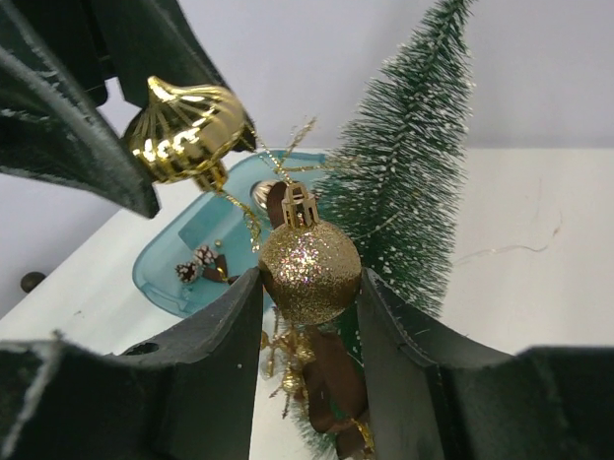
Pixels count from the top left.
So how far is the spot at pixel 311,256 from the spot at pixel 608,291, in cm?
48.7
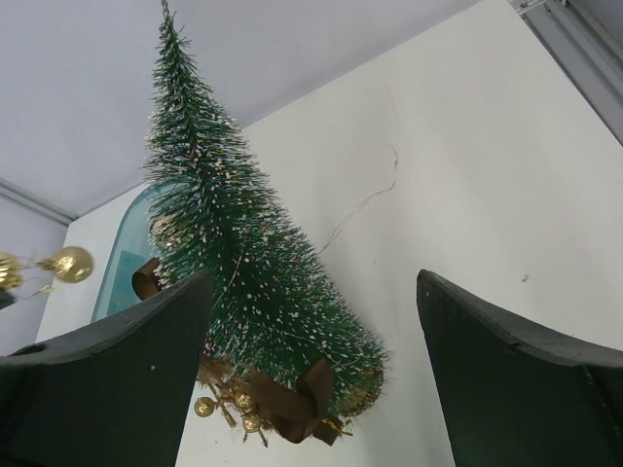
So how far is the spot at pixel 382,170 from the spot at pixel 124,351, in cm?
52.9
